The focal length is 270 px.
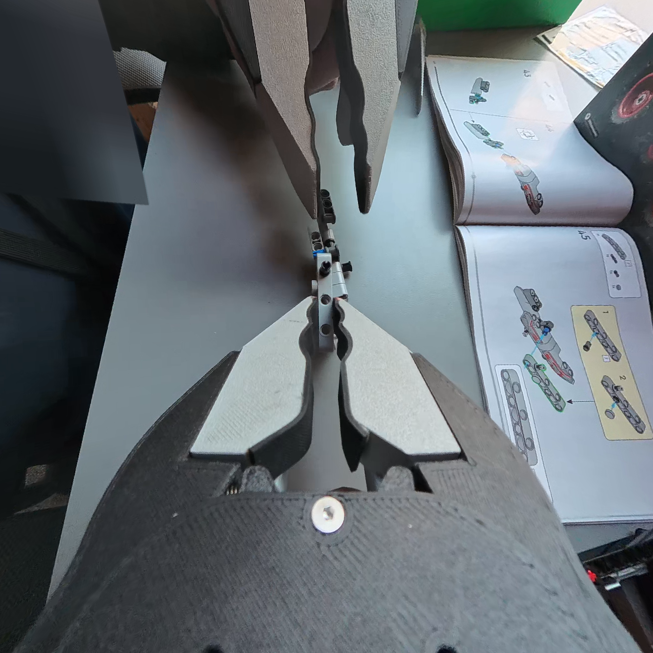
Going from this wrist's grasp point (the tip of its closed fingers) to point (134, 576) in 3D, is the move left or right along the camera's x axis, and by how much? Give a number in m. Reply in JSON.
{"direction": "left", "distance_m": 0.029}

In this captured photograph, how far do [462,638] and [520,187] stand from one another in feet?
0.808

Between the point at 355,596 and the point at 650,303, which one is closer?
the point at 355,596

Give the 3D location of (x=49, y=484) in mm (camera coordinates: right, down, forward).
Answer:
(-260, 148, 258)

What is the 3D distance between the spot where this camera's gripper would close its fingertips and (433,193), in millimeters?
142

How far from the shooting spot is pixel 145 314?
0.181 metres

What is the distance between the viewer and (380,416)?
7.3 centimetres

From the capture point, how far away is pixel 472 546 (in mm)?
46

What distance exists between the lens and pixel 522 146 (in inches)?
8.52

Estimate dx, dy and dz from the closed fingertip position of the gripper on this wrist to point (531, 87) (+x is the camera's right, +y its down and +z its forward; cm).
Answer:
(19.2, -20.9, 10.3)

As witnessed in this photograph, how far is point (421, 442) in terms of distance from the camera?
67 millimetres

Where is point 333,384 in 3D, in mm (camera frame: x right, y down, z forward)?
(4, 36, 172)

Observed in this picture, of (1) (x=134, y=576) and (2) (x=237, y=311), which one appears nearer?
(1) (x=134, y=576)

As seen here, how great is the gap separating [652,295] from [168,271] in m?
0.341

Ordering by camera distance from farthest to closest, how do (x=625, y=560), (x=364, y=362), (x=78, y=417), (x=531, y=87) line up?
(x=531, y=87) > (x=78, y=417) > (x=625, y=560) > (x=364, y=362)

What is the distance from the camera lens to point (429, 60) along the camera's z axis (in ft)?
0.838

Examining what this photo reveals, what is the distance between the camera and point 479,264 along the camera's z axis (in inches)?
7.62

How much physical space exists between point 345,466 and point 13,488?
0.265 m

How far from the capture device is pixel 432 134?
0.779 ft

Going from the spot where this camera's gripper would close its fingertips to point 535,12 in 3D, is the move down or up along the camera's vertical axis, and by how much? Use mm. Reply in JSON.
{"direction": "up", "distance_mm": 298}

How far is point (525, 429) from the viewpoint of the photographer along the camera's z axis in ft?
0.548

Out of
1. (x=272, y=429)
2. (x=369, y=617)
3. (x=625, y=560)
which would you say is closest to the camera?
(x=369, y=617)

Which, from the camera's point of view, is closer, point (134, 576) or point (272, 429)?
point (134, 576)

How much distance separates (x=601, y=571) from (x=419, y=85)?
36.7cm

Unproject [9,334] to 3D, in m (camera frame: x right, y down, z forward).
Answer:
(-0.184, 0.005, 0.159)

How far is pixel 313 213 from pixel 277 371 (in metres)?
0.104

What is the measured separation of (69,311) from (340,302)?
0.197 m
